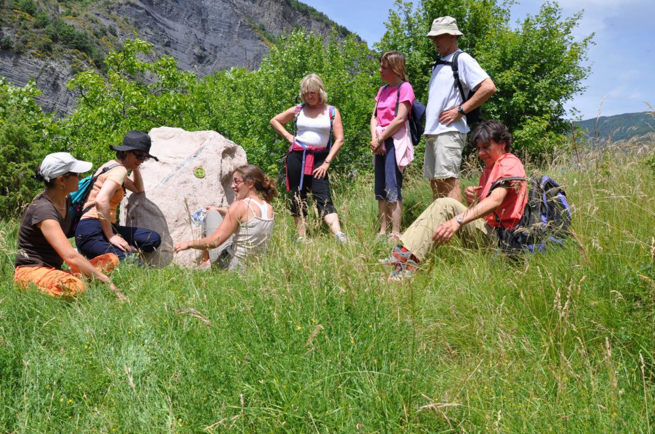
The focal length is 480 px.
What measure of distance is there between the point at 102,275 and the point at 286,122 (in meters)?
3.25

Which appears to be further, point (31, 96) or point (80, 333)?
point (31, 96)

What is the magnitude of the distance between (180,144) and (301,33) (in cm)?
610

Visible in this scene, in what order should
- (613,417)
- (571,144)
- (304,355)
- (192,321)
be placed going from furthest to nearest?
(571,144) → (192,321) → (304,355) → (613,417)

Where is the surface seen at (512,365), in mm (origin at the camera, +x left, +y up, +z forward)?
(-901, -726, 2409)

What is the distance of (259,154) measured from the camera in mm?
10198

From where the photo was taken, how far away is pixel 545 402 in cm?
202

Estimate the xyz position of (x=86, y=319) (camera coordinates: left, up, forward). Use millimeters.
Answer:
(1590, -678, 3149)

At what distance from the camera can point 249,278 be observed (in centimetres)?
331

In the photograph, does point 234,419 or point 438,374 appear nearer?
point 234,419

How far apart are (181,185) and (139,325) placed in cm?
317

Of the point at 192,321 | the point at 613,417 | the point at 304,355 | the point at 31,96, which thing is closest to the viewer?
the point at 613,417

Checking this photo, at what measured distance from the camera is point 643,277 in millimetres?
2337

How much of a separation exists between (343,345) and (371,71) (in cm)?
1377

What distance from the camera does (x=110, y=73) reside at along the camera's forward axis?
11.3 metres

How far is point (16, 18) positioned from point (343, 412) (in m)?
72.4

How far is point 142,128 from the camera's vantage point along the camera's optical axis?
409 inches

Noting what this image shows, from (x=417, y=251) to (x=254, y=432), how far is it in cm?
222

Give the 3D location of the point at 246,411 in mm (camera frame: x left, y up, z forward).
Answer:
(347, -834, 2077)

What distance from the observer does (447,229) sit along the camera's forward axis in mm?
3730

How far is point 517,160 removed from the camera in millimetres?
3824

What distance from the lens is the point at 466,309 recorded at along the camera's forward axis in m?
3.04

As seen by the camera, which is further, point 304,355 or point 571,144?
point 571,144
